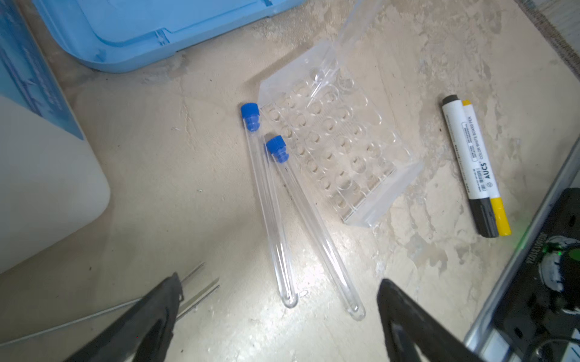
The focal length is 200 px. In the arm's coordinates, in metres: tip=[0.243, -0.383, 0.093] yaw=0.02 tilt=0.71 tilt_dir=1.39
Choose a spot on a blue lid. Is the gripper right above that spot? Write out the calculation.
Blue lid: pixel (275, 145)
Where the gripper would land: (260, 262)
Offset right in the image ≈ 0.010 m
Offset up in the image ≈ 0.092 m
Image right, in the arm's axes = (cos(yaw), sin(yaw)) = (cos(0.02), sin(0.02)) = (1.000, 0.020)
Image up, in the arm's axes = (-sin(yaw), cos(yaw)) = (-0.020, 1.000)
Move = offset right × image right + offset up × image up = 0.010 × (1.000, 0.020) + 0.092 × (-0.020, 1.000) = (0.008, 0.092) m
New position = tip + move = (0.243, -0.383) + (0.008, 0.092) = (0.251, -0.291) m
Distance to move = √(0.008² + 0.092²) = 0.092 m
Lined up (within 0.02 m)? 0.092 ≥ 0.02, so no
